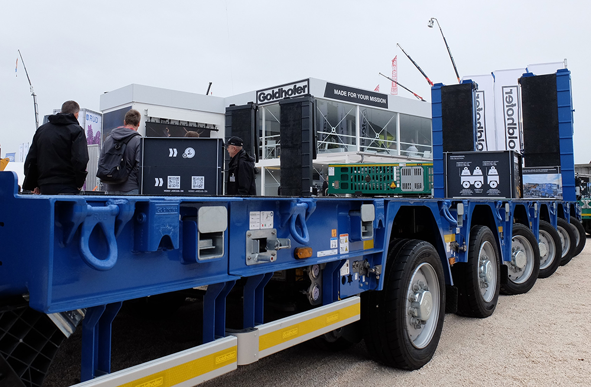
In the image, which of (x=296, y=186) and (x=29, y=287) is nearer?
(x=29, y=287)

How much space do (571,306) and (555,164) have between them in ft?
17.3

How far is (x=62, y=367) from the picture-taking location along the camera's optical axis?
3299 millimetres

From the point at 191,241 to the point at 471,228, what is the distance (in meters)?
4.00

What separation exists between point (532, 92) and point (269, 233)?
965cm

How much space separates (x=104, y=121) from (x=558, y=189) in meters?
19.4

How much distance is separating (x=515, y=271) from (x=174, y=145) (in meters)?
5.05

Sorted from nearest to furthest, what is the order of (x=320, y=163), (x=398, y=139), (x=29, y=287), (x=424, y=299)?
(x=29, y=287)
(x=424, y=299)
(x=320, y=163)
(x=398, y=139)

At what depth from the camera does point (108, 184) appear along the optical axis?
189 inches

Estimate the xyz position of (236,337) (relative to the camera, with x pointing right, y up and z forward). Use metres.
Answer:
(-0.28, -0.69, 2.18)

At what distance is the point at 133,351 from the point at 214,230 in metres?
2.23

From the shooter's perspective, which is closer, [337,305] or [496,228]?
[337,305]

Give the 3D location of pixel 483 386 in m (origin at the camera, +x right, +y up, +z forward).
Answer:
(1.34, -1.37, 3.25)

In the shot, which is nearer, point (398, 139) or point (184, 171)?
point (184, 171)

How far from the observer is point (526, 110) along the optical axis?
10.1 m

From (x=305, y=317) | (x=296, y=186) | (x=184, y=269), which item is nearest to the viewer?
(x=184, y=269)

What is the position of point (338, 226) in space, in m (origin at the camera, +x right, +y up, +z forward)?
(0.28, -0.21, 2.92)

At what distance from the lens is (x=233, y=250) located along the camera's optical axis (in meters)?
2.13

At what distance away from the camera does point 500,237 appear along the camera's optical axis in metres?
5.71

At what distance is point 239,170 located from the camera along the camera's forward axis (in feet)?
17.1

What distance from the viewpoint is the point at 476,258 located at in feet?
15.9

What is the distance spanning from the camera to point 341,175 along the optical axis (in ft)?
28.4

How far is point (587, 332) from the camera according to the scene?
15.0ft
